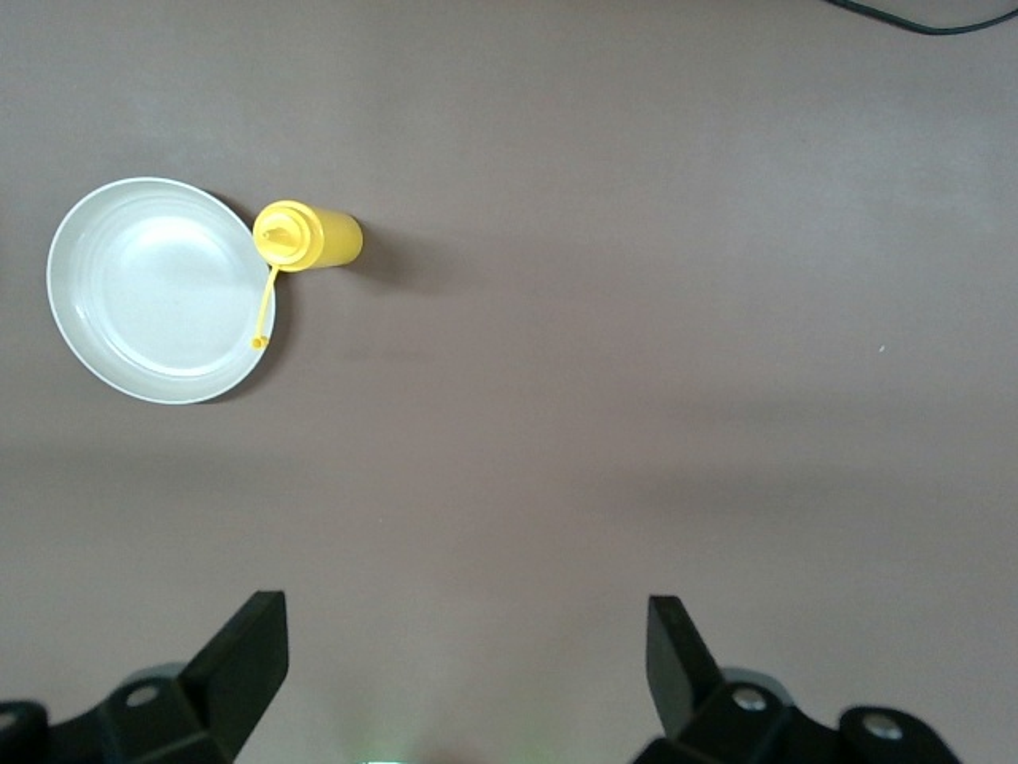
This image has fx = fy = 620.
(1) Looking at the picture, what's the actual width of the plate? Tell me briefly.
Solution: Around 18.2 cm across.
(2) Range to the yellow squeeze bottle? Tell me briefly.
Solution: Roughly 40.6 cm from the viewpoint.
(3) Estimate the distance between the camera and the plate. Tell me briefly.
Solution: Estimated at 55.4 cm.
